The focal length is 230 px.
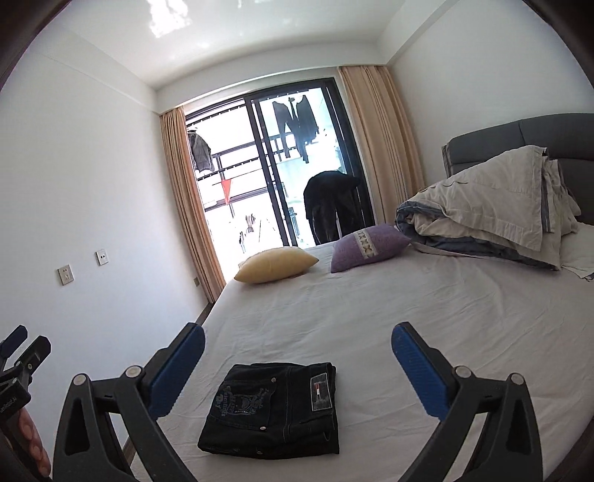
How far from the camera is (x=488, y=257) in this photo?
74.8 cm

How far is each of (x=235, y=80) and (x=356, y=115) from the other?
4.998ft

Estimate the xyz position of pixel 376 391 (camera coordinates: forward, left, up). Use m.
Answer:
(0.387, -0.167, -0.281)

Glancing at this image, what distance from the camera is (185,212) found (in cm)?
247.0

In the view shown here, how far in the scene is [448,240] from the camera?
897 millimetres

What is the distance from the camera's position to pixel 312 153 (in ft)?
9.77

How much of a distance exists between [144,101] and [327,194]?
2.39 metres

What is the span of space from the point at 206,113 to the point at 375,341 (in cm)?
328.0

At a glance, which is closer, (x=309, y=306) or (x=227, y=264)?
(x=309, y=306)

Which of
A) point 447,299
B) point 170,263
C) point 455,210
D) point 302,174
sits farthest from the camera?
point 302,174

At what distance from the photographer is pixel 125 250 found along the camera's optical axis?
1.36 meters

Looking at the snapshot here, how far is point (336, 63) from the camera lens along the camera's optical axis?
207.5 centimetres

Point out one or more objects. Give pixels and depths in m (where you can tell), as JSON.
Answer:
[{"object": "purple pillow", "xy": [369, 246], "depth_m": 1.097}, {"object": "dark pants", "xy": [273, 408], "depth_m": 0.371}, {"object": "yellow pillow", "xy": [276, 264], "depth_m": 1.125}, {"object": "bed", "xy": [371, 315], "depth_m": 0.664}, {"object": "heaped duvet", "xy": [489, 207]}]

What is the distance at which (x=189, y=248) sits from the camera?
2597mm

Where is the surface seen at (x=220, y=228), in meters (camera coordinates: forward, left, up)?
(3.467, 1.181, 0.417)

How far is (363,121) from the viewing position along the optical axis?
2275 mm

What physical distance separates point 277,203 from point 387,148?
167.0 cm
